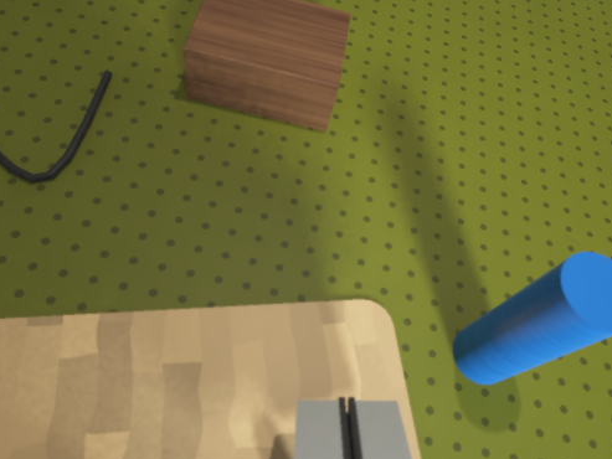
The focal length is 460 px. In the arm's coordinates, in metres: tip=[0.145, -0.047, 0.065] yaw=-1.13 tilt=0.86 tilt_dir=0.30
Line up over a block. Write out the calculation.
Block: pixel (266, 53)
Where the gripper would land if it went straight down: (332, 435)
Offset right in the image ≈ -0.031 m
Offset up in the image ≈ 0.140 m
Image right, in the arm's axes = (cos(yaw), sin(yaw)) = (cos(-1.13), sin(-1.13)) = (0.427, -0.904)
Image up, in the arm's axes = (-sin(yaw), cos(yaw)) = (0.904, 0.427)
Move = offset right * image right + offset up * image up = -0.031 * (0.427, -0.904) + 0.140 * (0.904, 0.427) = (0.113, 0.088) m
Goal = tip + move = (0.145, -0.047) + (0.113, 0.088) = (0.258, 0.041) m
Distance to move = sqrt(0.113^2 + 0.088^2) = 0.143 m
Lined up already (within 0.02 m)? 0.143 >= 0.02, so no
